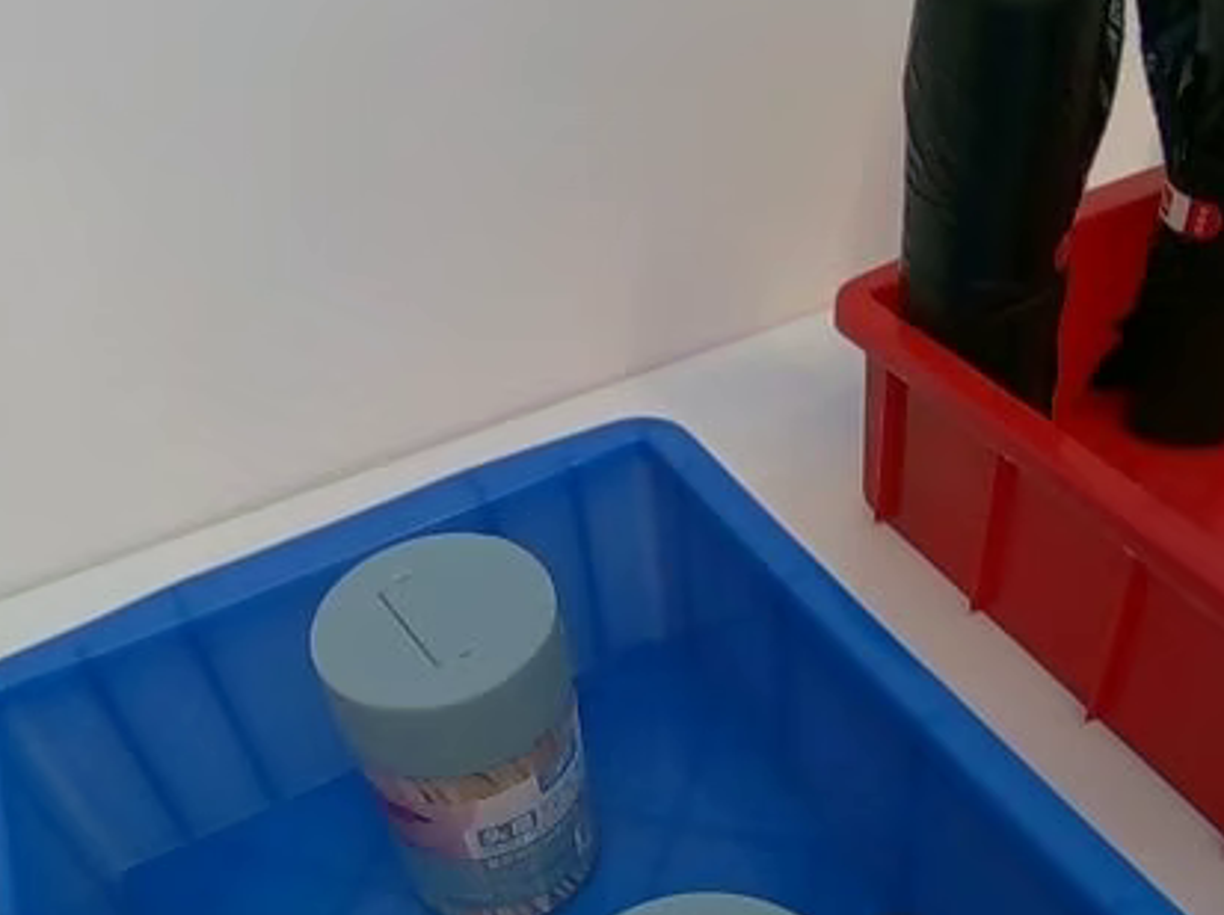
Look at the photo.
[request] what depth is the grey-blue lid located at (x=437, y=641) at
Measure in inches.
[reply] approximately 8.7 inches
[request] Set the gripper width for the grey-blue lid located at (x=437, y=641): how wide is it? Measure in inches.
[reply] approximately 1.8 inches
